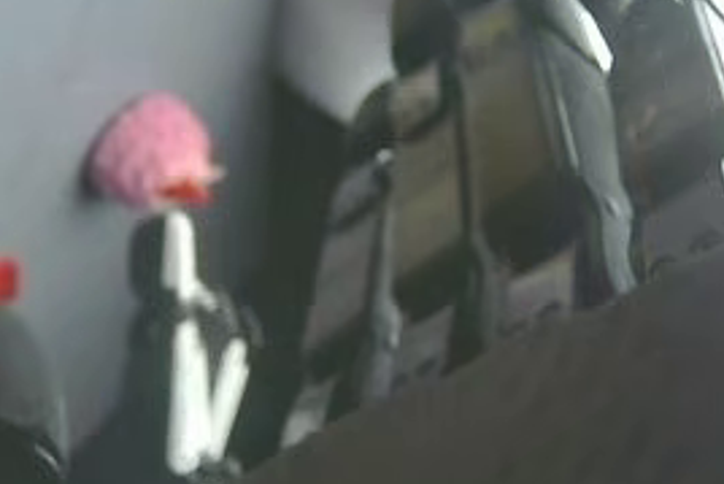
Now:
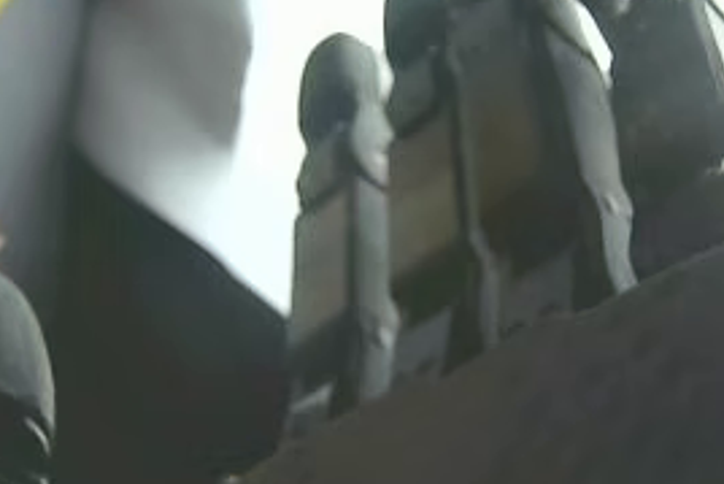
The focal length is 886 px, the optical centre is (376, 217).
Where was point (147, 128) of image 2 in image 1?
[352, 50]
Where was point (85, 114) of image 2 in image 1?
[288, 40]
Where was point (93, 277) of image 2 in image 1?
[300, 207]
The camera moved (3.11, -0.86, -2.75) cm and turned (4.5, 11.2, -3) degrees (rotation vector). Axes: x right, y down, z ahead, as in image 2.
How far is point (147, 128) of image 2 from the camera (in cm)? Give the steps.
In image 1: (352, 50)
Lens distortion: small
Corrected for the turn = (352, 50) rotated by (-4.5, -11.2, 3) degrees = (184, 113)
Parallax in x = 184 - 147 = 37 px
Pixels from centre = 184 - 376 = -192 px
Depth = (focal length * move right - pixels from centre * move ahead) / parallax = (886 * 3.11 - (-192) * (-2.75)) / 37 = (2755.46 - 528) / 37 = 2227.46 / 37 = 60.2 cm
